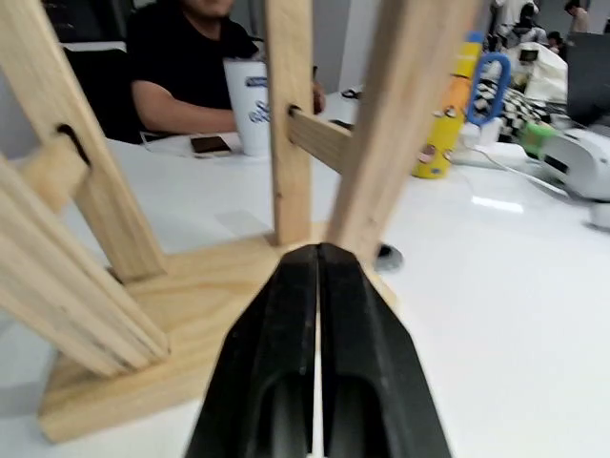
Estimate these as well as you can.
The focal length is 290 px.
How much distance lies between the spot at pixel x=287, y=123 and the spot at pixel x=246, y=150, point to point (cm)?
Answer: 41.9 cm
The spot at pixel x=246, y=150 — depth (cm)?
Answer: 61.2 cm
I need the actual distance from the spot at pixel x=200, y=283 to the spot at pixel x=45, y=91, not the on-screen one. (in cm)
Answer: 15.4 cm
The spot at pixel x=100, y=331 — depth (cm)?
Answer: 14.5 cm
